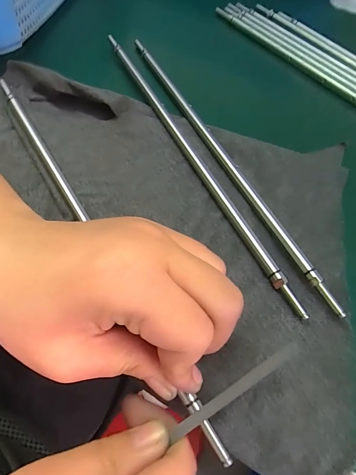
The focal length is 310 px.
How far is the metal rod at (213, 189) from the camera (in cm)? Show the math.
Edge pixels: (107, 39), (306, 319)
Actual span ≈ 23.7 cm
Span in the image = √((306 − 107)² + (319 − 39)²) = 344 px
Depth = focal length × actual span ÷ span in the image = 310 × 23.7 ÷ 344 = 21.4 cm
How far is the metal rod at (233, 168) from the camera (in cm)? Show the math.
Edge pixels: (135, 44), (344, 318)
Actual span ≈ 24.1 cm
Span in the image = √((344 − 135)² + (318 − 44)²) = 345 px
Depth = focal length × actual span ÷ span in the image = 310 × 24.1 ÷ 345 = 21.7 cm
